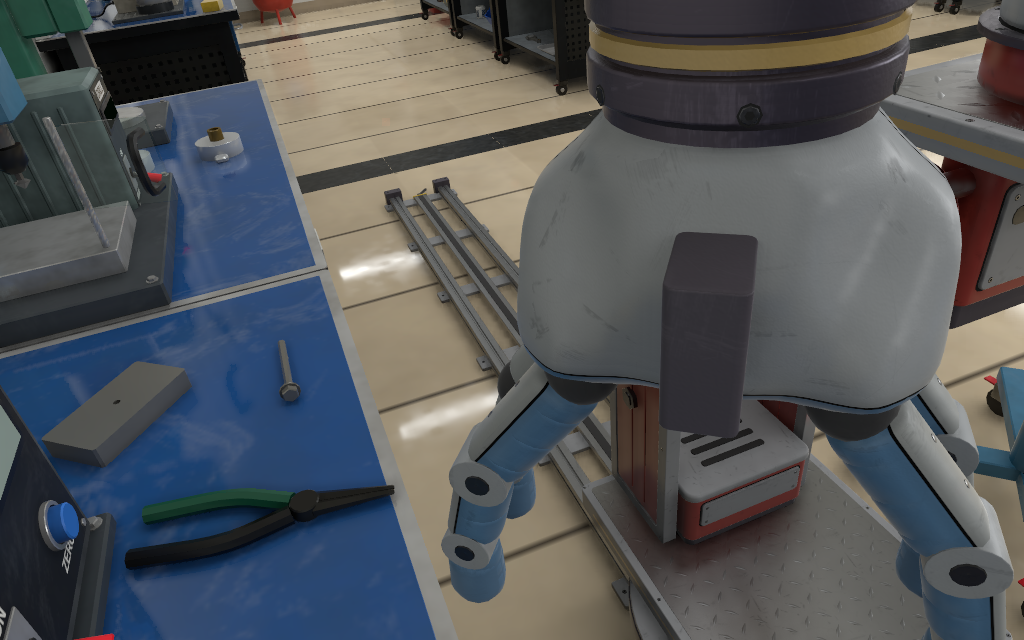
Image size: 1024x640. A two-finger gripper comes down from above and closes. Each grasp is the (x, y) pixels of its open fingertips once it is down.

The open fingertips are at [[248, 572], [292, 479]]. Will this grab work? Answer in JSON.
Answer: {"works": true}

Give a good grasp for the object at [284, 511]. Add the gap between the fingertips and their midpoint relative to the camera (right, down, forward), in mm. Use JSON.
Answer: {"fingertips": [[234, 568], [266, 485]], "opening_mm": 75, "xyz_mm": [-189, 148, 504]}

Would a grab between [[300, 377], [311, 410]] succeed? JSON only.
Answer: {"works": false, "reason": "slips"}

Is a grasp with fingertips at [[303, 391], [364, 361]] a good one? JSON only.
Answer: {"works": false, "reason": "misses"}

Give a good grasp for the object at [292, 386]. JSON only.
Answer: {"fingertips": [[257, 412], [324, 382]]}

